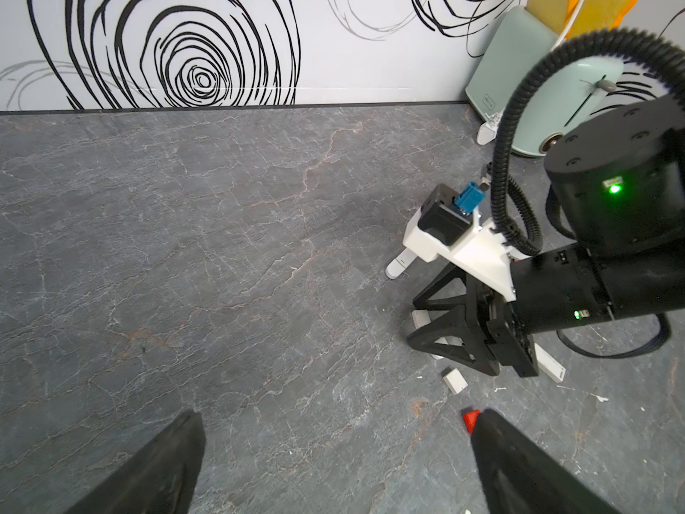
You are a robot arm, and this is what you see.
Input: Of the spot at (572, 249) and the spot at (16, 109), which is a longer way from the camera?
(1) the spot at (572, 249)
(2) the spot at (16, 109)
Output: 2
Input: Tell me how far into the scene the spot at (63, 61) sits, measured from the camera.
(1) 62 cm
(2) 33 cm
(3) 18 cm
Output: 2
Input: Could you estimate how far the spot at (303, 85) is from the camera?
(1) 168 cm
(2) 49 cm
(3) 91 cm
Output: 2
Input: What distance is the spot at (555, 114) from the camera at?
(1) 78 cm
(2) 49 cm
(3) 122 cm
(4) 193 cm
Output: 2
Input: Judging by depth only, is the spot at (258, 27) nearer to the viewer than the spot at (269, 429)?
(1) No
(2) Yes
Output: 1
